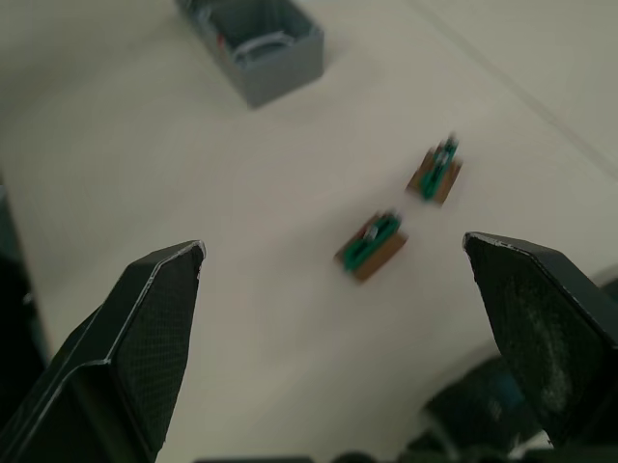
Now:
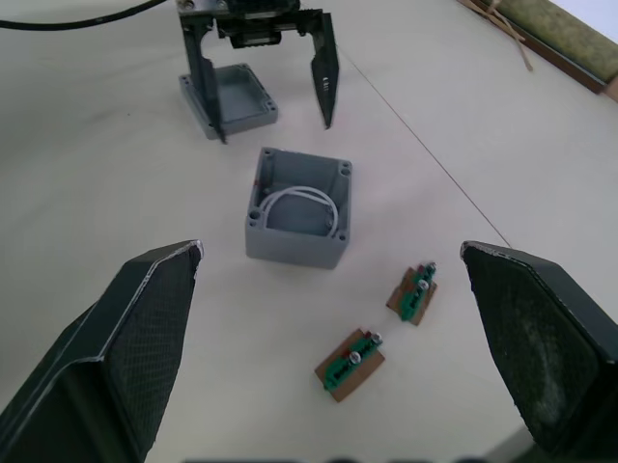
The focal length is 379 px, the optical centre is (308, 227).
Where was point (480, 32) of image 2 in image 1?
out of view
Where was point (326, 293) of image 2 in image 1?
[342, 184]
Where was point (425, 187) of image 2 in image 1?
[446, 66]
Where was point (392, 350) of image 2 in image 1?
[414, 230]
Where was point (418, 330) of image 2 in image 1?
[442, 209]
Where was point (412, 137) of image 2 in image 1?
[430, 16]
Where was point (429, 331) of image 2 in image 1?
[454, 208]
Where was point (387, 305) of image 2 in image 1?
[408, 187]
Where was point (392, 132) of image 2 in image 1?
[406, 15]
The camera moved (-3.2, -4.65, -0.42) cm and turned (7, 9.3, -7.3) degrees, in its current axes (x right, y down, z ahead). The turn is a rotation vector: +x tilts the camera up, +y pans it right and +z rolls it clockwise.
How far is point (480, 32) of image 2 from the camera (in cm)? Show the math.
Match in image 1: out of view, so can't triangulate
Depth by eye ≈ 53.7 cm
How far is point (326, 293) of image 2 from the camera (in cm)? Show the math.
Match in image 1: (342, 184)
Lens distortion: small
With the camera's turn undone = (342, 184) rotated by (-7, -9.3, 7.3) degrees = (283, 231)
Parallax in y = 231 - 293 = -62 px
Pixels from centre = 231 - 227 = 4 px
Depth = (focal length * move down - pixels from centre * move ahead) / parallax = (379 * (-4.65) - 4 * (-0.42)) / (-62) = (-1762.35 - (-1.68)) / (-62) = -1760.67 / (-62) = 28.4 cm
